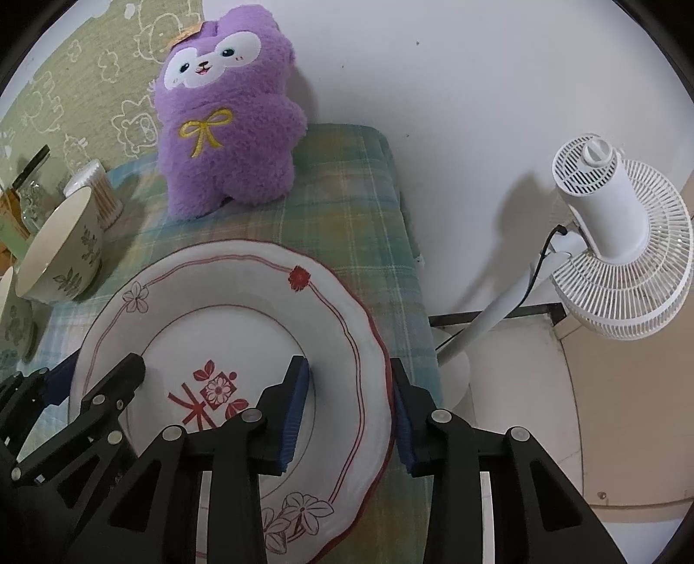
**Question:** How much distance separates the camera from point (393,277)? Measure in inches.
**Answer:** Approximately 6.5 inches

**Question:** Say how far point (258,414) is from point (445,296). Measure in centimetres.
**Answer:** Approximately 70.0 centimetres

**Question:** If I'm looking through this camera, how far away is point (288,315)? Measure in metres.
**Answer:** Approximately 0.134 metres

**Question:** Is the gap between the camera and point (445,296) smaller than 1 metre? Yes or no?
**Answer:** Yes

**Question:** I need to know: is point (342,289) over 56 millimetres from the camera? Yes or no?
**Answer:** Yes

